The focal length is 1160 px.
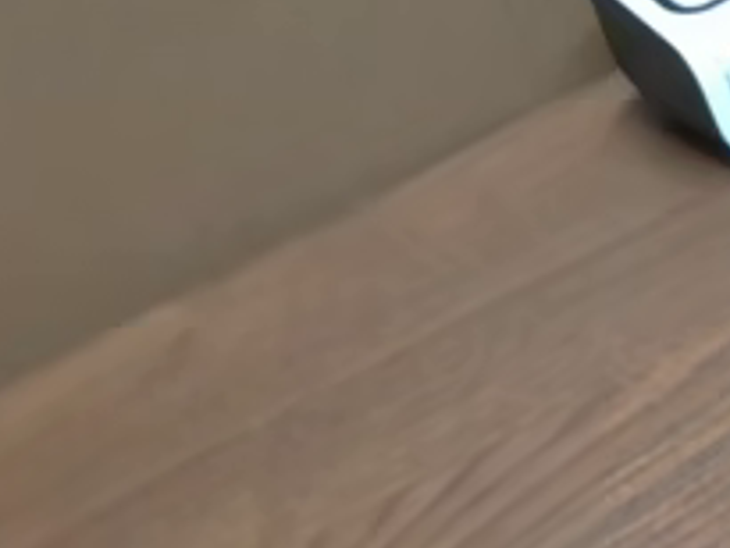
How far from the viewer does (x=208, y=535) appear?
1.443 ft

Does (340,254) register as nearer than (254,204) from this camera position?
Yes

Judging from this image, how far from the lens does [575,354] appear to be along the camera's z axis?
16.95 inches

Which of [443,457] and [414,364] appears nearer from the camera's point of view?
[443,457]

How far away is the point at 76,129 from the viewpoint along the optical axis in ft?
2.013

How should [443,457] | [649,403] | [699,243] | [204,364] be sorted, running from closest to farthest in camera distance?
[649,403] → [443,457] → [699,243] → [204,364]

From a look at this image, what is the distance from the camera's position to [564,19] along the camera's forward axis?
0.626 meters

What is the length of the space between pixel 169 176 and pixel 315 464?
0.239 meters

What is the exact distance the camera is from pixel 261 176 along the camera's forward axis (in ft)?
2.090

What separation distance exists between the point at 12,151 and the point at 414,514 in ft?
1.088

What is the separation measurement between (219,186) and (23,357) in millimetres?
151

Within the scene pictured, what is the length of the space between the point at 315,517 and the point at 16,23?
31.5 cm

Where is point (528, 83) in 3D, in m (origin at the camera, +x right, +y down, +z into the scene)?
(0.090, -0.105, 0.638)

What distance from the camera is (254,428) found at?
0.487 m

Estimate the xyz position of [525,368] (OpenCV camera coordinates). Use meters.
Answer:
(0.061, 0.036, 0.438)

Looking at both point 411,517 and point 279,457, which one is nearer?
point 411,517

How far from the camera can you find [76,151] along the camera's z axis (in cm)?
61.8

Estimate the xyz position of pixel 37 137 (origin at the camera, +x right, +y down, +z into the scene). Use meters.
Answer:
(-0.172, -0.072, 0.612)

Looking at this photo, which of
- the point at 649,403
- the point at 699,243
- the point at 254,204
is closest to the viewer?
the point at 649,403

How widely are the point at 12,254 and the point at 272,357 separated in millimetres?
187

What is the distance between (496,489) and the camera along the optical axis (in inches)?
15.25

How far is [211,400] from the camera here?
0.526 m

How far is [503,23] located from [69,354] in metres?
0.298
